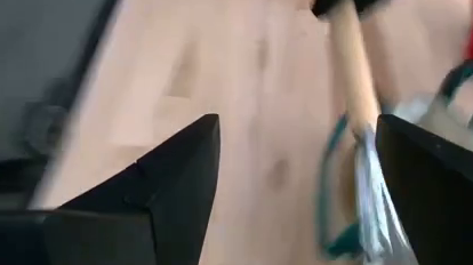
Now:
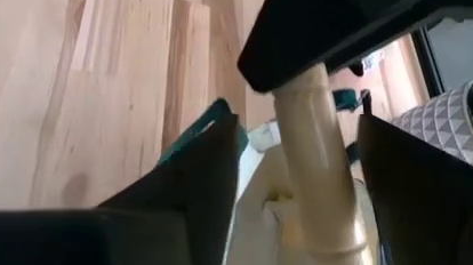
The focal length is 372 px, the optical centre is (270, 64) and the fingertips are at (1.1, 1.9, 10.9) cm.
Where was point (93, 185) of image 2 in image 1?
[290, 167]
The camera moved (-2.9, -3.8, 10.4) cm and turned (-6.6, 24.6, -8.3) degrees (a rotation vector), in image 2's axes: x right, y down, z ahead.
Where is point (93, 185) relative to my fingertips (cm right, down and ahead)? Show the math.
Same point in image 1: (290, 167)
Lens distortion: small
With the camera's turn undone = (290, 167) rotated by (6.6, -24.6, 8.3) degrees = (112, 118)
Parallax in y = 118 - 185 = -67 px
Pixels from centre = 118 - 64 = 54 px
Depth = (focal length * move down - pixels from centre * move ahead) / parallax = (372 * (-3.8) - 54 * 10.4) / (-67) = (-1413.6 - 561.6) / (-67) = -1975.2 / (-67) = 29.5 cm
Right of the camera ≈ -14.2 cm
Down from the camera ≈ 9.7 cm
From the fingertips = (right, down, depth) - fingertips = (-14.2, 9.7, 29.5) - (1.1, 1.9, 10.9) = (-15.3, 7.8, 18.6) cm
Between the fingers? no
